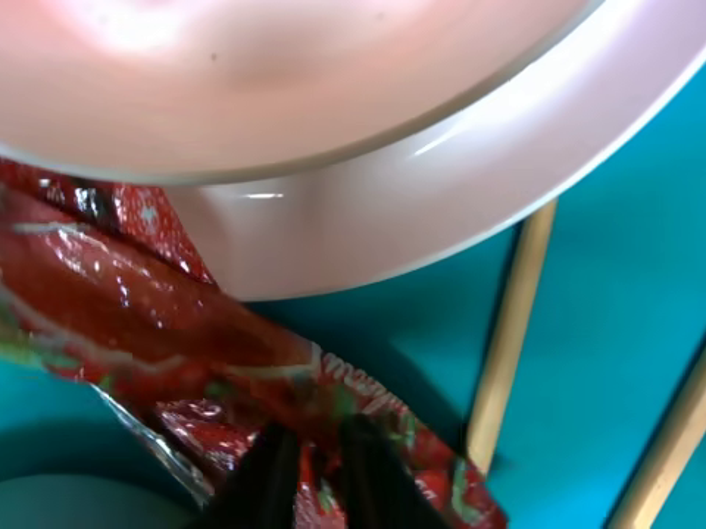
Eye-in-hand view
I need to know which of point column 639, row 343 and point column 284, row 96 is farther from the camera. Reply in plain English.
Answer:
Point column 639, row 343 is further.
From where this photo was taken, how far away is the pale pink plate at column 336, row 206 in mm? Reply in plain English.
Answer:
Looks like 92 millimeters.
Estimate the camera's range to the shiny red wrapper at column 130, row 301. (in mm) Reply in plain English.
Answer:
Looks like 90 millimeters.
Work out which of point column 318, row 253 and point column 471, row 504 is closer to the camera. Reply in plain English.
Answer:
I'd say point column 318, row 253.
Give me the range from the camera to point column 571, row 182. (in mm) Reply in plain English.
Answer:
Looks like 84 millimeters.
